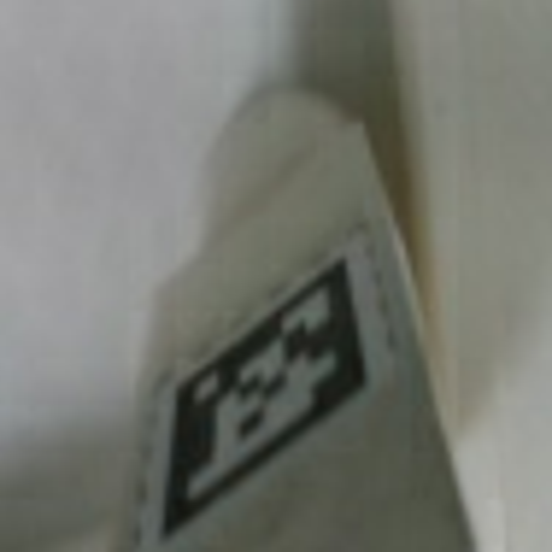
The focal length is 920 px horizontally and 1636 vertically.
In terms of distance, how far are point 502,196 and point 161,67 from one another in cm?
5.3

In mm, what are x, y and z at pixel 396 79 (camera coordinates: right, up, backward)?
(19, 17, -144)

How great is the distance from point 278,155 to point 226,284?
2.5 centimetres

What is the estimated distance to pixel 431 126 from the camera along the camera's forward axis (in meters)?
0.121

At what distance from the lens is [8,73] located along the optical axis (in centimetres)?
14.3

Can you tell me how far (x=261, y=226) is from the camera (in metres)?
0.120

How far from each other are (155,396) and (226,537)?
0.029 metres

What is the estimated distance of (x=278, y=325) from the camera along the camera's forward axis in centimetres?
9.7

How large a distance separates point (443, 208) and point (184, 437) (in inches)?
1.82

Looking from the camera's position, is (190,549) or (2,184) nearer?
(190,549)

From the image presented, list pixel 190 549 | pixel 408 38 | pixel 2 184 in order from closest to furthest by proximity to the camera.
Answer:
pixel 190 549 → pixel 408 38 → pixel 2 184

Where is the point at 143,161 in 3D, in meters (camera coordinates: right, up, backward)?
(-0.021, 0.010, -0.146)

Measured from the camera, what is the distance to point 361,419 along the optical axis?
77 mm

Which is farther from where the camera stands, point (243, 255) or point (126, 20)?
point (126, 20)

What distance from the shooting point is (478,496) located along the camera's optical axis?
0.437 feet

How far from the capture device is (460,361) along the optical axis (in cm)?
12.9

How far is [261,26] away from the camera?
0.469 ft

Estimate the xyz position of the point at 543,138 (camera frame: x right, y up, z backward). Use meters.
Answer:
(0.035, 0.010, -0.121)

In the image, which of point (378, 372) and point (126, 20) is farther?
point (126, 20)

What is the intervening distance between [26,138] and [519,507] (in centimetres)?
8.1

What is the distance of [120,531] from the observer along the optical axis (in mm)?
88

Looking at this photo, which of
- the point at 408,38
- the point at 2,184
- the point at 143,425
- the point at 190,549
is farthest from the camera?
the point at 2,184

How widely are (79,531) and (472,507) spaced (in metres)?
0.065
